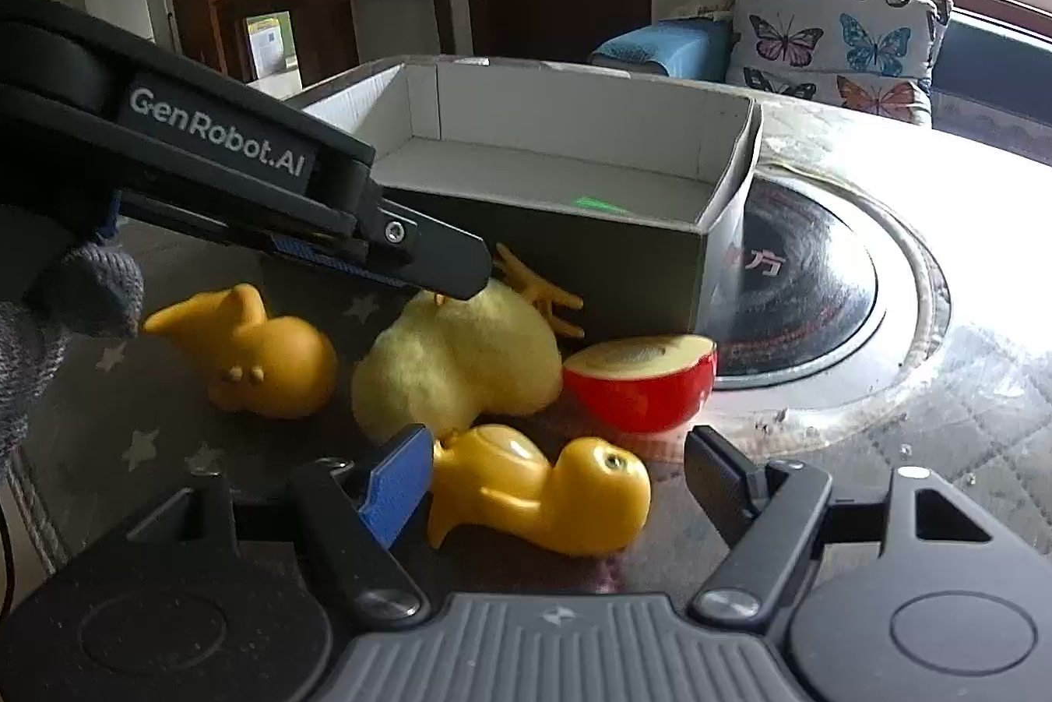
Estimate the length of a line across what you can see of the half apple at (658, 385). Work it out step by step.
Actual span ~ 5.5 cm
Opposite edges: (565, 391), (713, 382)
Apparent span = sqrt((713 - 565)**2 + (391 - 382)**2) = 148 px
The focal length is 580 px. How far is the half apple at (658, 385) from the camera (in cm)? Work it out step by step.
Depth = focal length * actual span / apparent span = 580 * 5.5 / 148 = 21.6 cm
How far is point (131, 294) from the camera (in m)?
0.099
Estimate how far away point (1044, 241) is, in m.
0.328
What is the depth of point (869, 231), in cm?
34.8
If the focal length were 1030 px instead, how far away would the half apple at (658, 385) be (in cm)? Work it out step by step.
Depth = focal length * actual span / apparent span = 1030 * 5.5 / 148 = 38.3 cm
